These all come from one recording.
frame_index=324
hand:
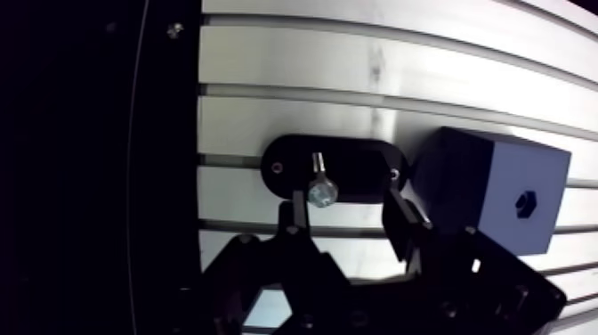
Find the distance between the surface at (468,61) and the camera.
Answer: 22.3 cm
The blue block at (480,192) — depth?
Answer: 17.9 cm
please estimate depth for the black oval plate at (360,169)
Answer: 23.1 cm
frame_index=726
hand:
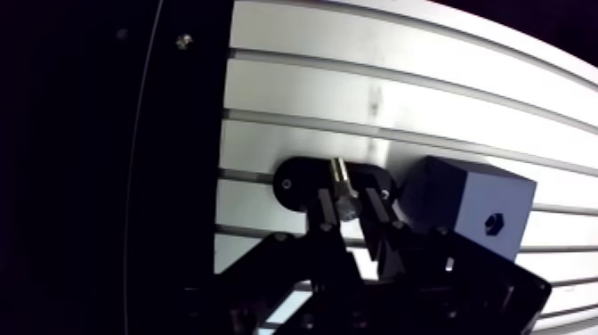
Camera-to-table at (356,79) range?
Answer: 26.7 cm
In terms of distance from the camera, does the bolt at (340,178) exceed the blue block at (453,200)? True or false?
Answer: False
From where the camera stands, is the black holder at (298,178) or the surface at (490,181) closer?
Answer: The surface at (490,181)
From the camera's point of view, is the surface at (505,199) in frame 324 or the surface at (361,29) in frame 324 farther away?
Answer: The surface at (361,29) in frame 324
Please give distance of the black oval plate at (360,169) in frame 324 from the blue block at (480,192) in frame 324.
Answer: 8.4 cm
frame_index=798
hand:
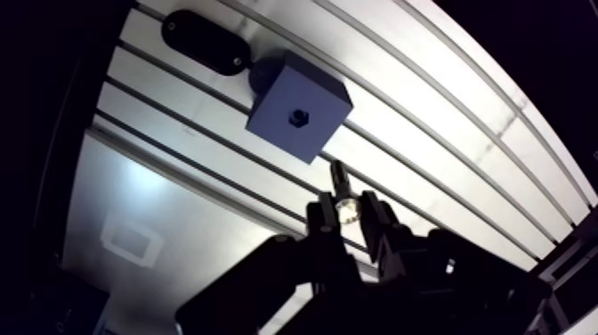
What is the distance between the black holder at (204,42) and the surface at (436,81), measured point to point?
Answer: 26.7 cm
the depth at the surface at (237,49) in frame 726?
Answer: 26.8 cm
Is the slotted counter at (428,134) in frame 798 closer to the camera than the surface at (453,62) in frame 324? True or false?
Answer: False
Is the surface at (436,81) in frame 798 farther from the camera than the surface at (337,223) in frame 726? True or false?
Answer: True
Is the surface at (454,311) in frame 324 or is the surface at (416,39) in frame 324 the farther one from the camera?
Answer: The surface at (416,39) in frame 324
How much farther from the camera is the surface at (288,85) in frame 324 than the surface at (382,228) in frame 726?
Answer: 8.6 cm
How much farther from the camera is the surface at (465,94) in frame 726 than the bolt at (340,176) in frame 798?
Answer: 8.8 cm
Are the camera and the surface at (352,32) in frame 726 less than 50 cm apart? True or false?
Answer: True
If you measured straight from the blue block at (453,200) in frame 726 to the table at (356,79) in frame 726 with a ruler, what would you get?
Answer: 12.2 cm
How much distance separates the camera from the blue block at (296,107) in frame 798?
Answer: 30.9 cm
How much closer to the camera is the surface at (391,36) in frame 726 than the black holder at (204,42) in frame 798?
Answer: 7.3 cm
